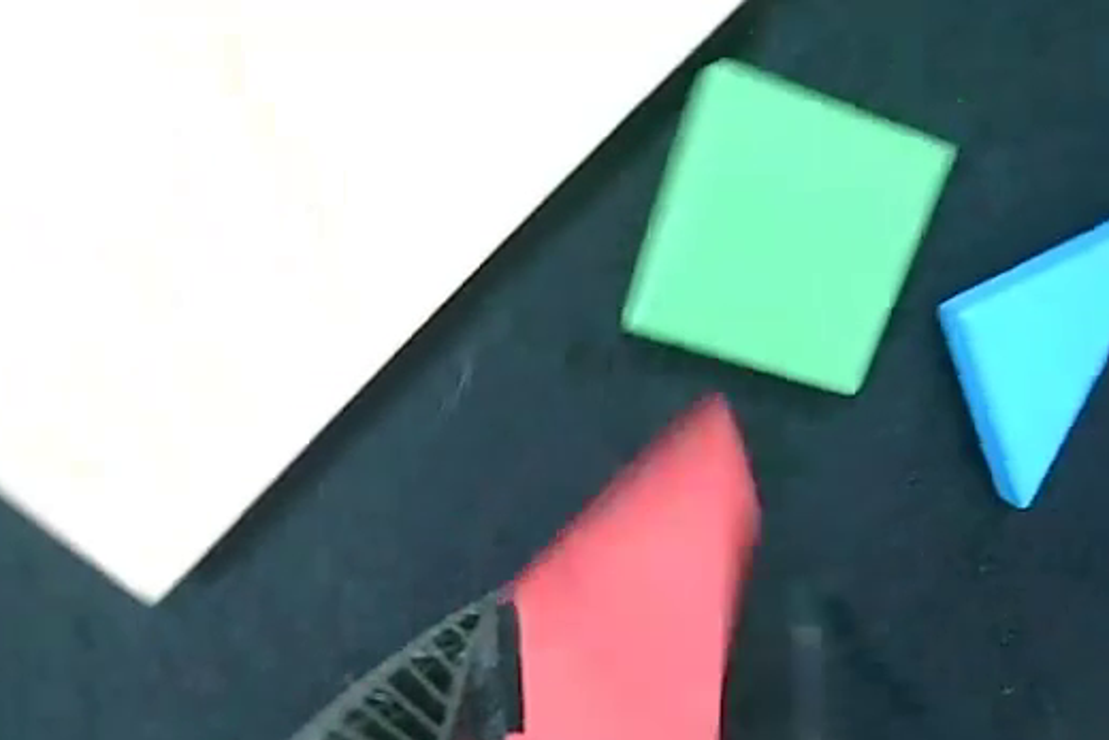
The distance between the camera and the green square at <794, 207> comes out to thirteen centimetres.
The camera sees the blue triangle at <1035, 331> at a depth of fourteen centimetres.
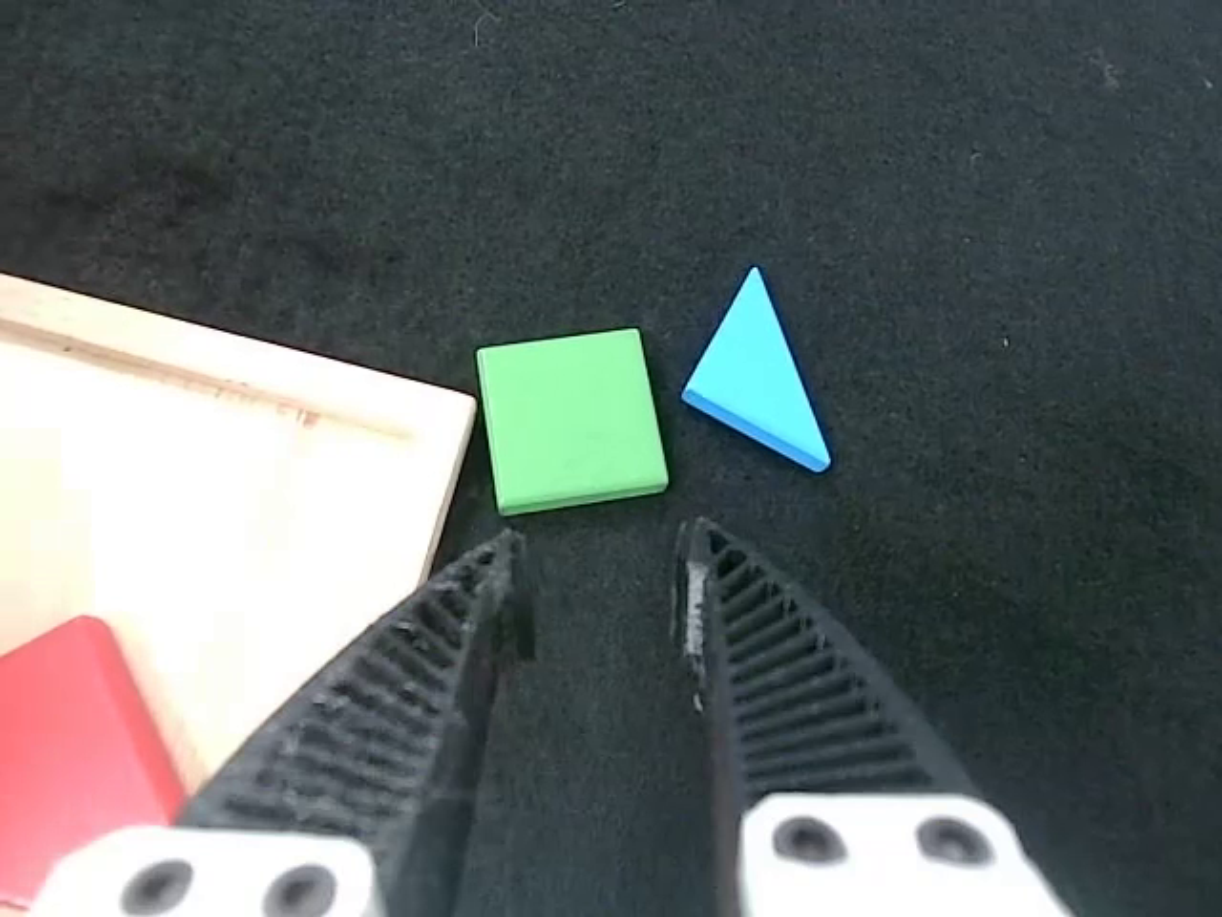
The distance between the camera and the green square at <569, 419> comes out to eighteen centimetres.
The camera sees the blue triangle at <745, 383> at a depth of nineteen centimetres.
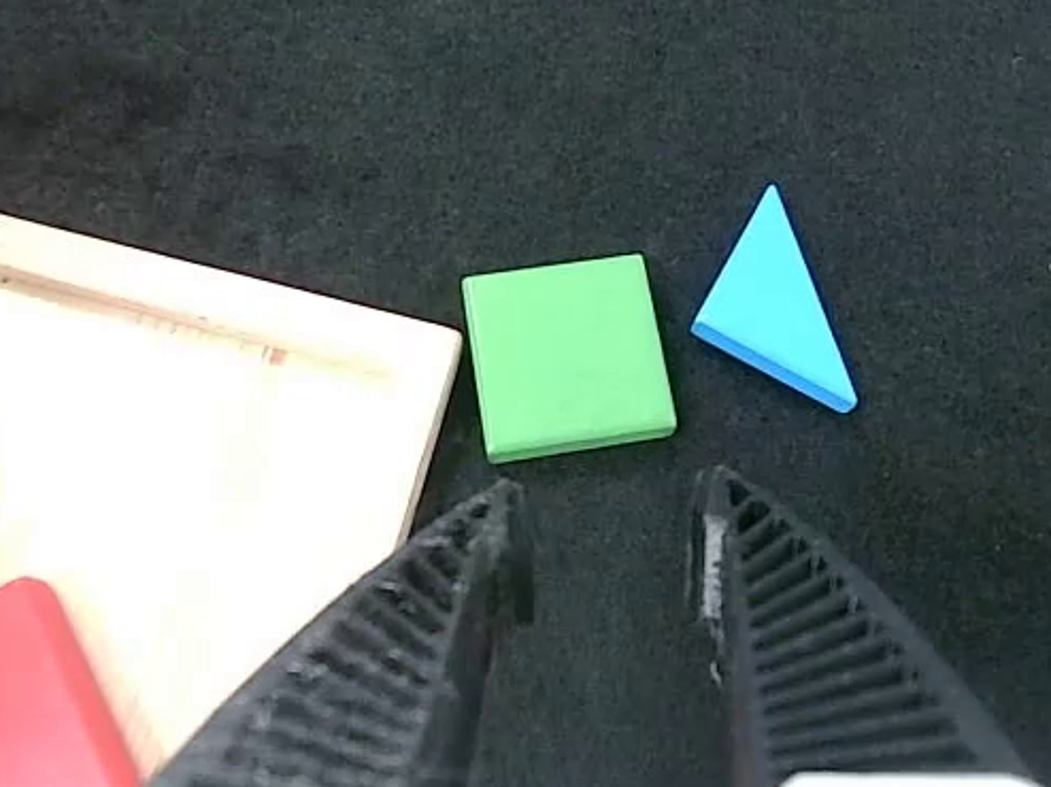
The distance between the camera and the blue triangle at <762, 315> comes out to eighteen centimetres.
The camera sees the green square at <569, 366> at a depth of eighteen centimetres.
